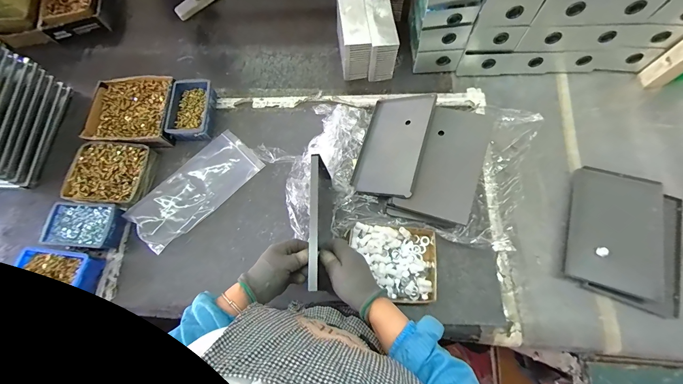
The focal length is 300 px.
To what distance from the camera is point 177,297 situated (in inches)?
25.10

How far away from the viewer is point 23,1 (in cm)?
87.6

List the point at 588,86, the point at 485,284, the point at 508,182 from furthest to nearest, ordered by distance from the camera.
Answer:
the point at 588,86 → the point at 508,182 → the point at 485,284

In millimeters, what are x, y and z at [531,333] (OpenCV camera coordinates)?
(356, 264, 559)

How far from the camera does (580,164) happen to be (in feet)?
2.15

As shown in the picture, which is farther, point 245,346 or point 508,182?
point 508,182

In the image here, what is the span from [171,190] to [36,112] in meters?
0.47

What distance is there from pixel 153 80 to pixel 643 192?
3.785 ft

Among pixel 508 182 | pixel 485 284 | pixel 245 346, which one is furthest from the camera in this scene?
pixel 508 182

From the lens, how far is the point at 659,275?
0.55 meters

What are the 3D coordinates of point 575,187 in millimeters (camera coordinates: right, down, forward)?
(499, -9, 638)

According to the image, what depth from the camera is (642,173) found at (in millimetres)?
651

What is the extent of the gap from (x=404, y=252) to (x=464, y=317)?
0.16m

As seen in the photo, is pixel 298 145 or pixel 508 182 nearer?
pixel 508 182

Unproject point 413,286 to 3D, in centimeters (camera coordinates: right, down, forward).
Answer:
(14.0, 18.5, 58.3)

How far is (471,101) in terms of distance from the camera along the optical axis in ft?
2.40

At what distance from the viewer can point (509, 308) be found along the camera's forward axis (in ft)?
1.87

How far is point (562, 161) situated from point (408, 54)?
451mm

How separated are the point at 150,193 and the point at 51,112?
16.91 inches

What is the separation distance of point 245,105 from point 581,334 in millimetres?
889

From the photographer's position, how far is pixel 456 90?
2.465 ft

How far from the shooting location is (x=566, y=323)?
568 mm
